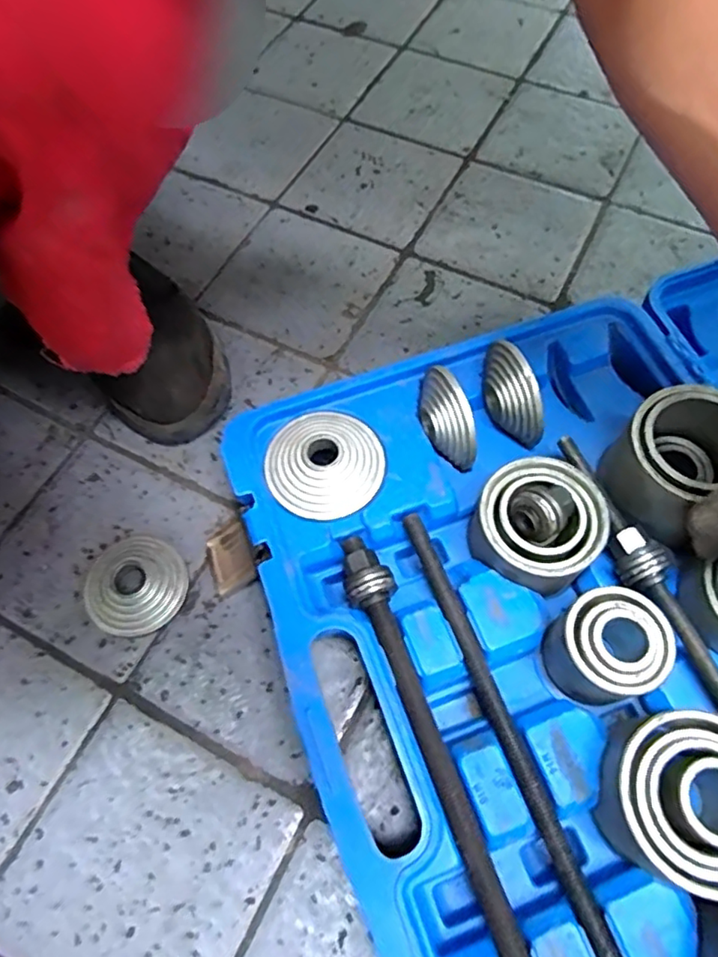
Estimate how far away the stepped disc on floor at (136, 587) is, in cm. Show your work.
Opposite edges: (83, 587), (189, 587)
Physical size ~ 7.9 cm
Apparent size = 189 - 83 = 106 px
Focal length ~ 600 px
Depth = focal length * physical size / apparent size = 600 * 7.9 / 106 = 44.7 cm
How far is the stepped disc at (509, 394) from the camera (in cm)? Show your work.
Opposite edges: (502, 340), (527, 449)
Physical size ~ 8.3 cm
Apparent size = sqrt((527 - 502)**2 + (449 - 340)**2) = 112 px
Depth = focal length * physical size / apparent size = 600 * 8.3 / 112 = 44.5 cm
